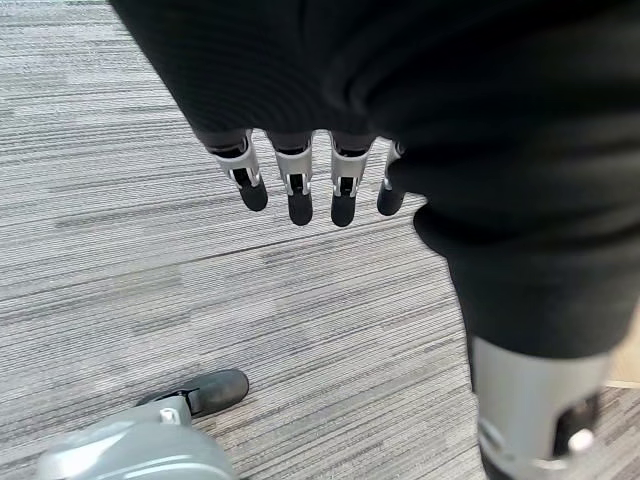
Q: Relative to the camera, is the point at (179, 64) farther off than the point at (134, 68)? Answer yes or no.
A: No
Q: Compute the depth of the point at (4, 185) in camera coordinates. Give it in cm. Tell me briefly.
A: That's 50.4 centimeters.
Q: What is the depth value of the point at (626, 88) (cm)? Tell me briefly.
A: It's roughly 3.7 centimeters from the lens.
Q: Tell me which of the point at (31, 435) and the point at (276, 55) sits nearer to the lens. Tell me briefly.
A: I'd say the point at (276, 55).
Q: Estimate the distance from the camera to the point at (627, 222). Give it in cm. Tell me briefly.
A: Depth: 4.5 centimeters.
